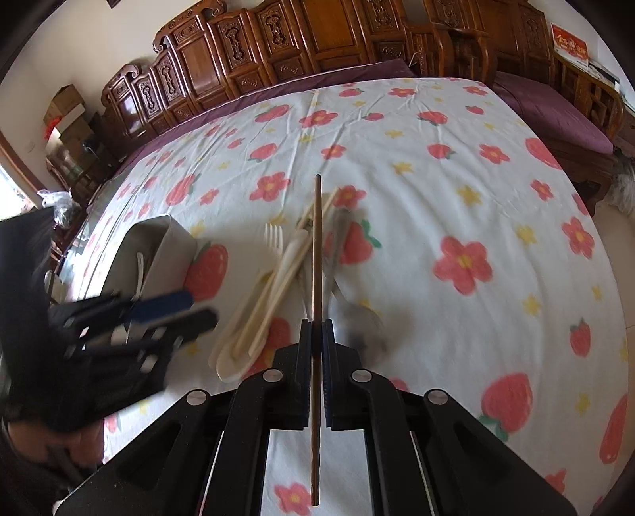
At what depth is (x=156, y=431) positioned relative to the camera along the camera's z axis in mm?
46

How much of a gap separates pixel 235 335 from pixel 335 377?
0.155 m

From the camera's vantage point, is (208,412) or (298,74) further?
(298,74)

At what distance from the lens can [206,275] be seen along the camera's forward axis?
0.848 feet

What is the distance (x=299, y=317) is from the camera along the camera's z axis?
0.203 m

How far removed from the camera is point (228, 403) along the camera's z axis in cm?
7.2

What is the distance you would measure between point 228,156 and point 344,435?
1.442 feet

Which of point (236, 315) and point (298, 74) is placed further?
point (298, 74)

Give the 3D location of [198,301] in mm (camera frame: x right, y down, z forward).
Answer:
(-128, 37, 244)

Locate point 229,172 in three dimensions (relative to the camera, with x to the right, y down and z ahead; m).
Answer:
(-0.140, -0.153, 0.357)

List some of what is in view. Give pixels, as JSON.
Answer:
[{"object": "thin brown wooden chopstick", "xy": [317, 246]}]

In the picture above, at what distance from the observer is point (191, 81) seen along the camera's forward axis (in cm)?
93.1

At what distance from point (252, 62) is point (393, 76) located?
2.296ft

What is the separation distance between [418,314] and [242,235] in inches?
8.06

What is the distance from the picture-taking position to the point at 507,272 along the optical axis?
0.544 ft

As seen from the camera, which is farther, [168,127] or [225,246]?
[168,127]

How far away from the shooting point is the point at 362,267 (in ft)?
0.690

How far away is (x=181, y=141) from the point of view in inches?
21.99
